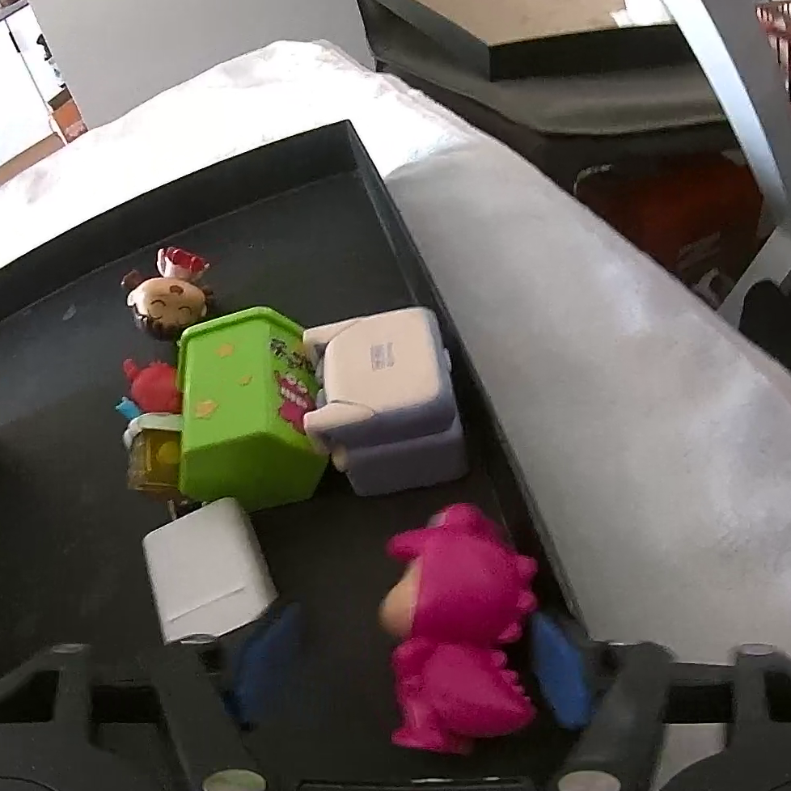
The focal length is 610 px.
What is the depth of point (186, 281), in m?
0.236
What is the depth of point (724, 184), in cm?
47.6
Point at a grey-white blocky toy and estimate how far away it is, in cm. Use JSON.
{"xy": [390, 403], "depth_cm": 15.9}
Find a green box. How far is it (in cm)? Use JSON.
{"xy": [244, 412], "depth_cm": 16.3}
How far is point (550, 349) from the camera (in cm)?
20.1
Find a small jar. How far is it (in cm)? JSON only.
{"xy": [151, 456], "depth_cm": 18.8}
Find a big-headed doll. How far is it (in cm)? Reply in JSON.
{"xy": [171, 306], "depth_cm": 23.0}
